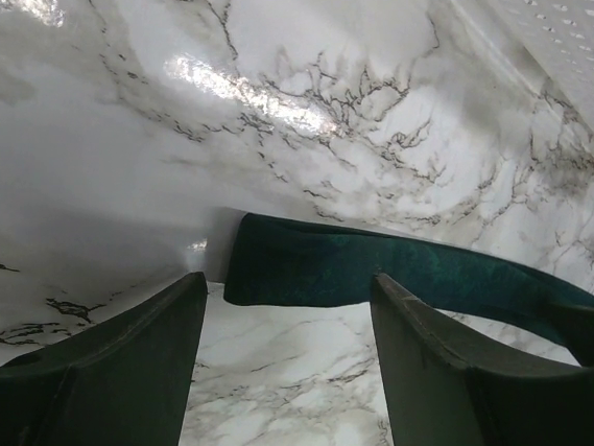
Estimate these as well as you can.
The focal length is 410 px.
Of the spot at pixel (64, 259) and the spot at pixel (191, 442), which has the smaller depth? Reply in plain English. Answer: Looks like the spot at pixel (64, 259).
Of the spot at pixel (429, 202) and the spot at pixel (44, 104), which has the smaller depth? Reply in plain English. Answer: Looks like the spot at pixel (44, 104).
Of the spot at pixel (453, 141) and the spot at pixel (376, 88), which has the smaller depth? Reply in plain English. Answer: Looks like the spot at pixel (376, 88).
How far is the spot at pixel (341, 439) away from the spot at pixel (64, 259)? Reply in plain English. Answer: Close to 20.3 cm.
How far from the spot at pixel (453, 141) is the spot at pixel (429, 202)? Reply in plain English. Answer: Around 3.6 cm, point to point.
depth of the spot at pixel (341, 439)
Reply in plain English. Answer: 25.5 cm or so.
